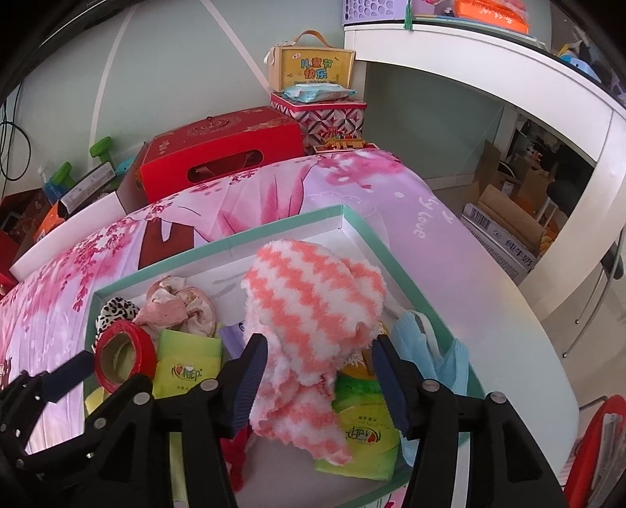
Camera-wise, point x=428, y=92 or point x=425, y=154, which is closer?

point x=428, y=92

how far away is point x=474, y=164 from the camera in this shot
In mm, please. Number only.

1126

What's the spatial distance between point x=469, y=245 and point x=205, y=233? In mm, please. Number only.

315

Estimate the true distance between point x=428, y=92 and point x=123, y=164. In mm, please. Number only.

1082

If you measured straight from point x=425, y=154 to point x=474, y=164 with a ruler, what would you get? In mm, please. Number only.

509

